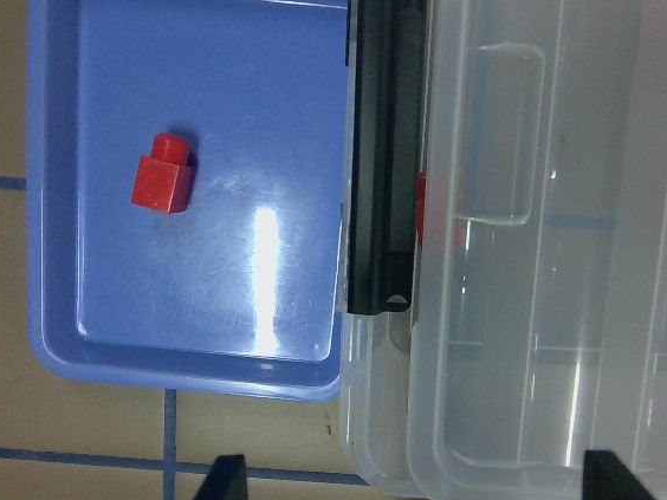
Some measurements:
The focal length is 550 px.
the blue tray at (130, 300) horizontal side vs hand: Left.
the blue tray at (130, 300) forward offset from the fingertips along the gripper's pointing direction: 0.296 metres.
